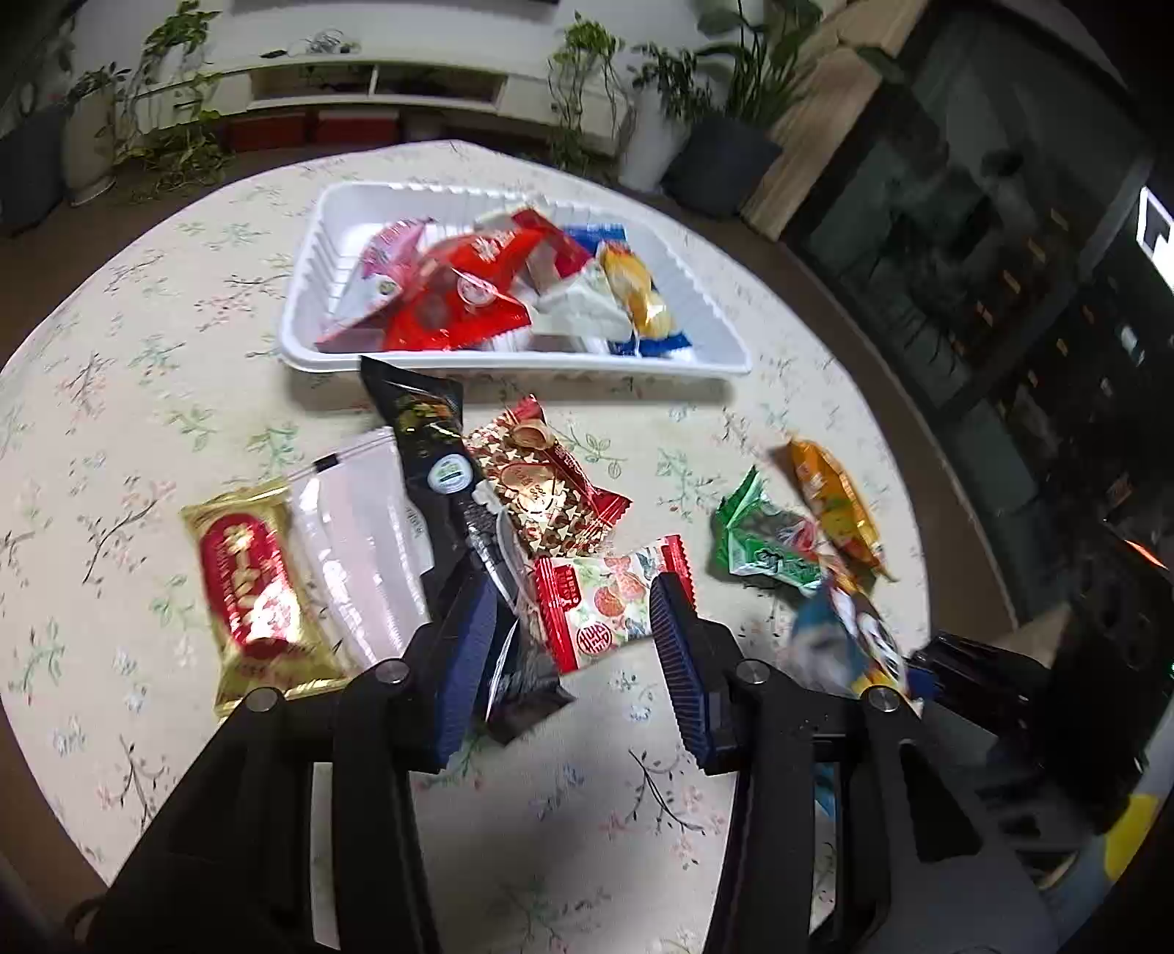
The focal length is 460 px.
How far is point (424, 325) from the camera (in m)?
0.22
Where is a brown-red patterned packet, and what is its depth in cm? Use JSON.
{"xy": [560, 514], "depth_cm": 20.0}
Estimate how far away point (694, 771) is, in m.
0.17
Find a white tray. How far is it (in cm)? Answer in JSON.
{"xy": [352, 210], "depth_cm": 27.3}
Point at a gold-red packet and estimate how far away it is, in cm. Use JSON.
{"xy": [271, 641], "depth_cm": 12.5}
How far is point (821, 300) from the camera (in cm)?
200.9
